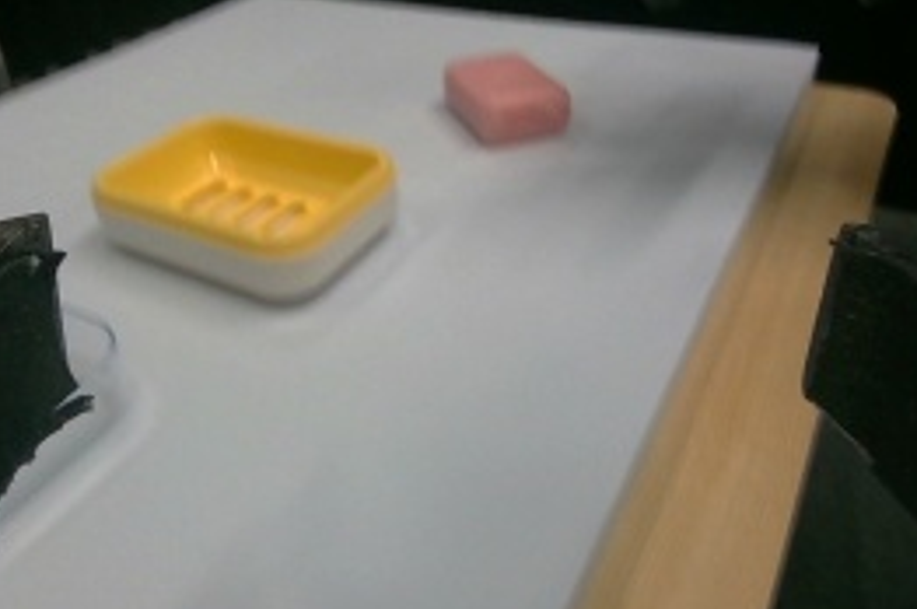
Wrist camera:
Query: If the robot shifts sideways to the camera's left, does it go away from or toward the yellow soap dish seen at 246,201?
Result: Toward
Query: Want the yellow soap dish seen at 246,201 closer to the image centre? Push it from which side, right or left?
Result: Left
